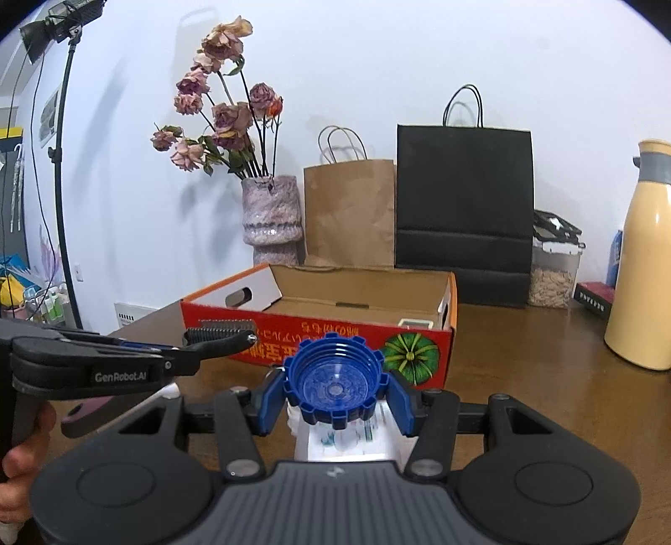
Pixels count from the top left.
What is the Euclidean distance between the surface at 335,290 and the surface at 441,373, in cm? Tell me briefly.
Around 29.2 centimetres.
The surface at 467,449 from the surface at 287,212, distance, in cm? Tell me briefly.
I get 55.7 centimetres.
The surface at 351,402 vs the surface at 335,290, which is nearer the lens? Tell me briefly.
The surface at 351,402 is nearer the lens.
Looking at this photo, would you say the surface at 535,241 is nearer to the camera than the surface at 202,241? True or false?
True
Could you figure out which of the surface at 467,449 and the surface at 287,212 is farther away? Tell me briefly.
The surface at 287,212 is further away.
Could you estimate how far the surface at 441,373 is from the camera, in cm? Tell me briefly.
The surface at 441,373 sits about 27.9 centimetres away.
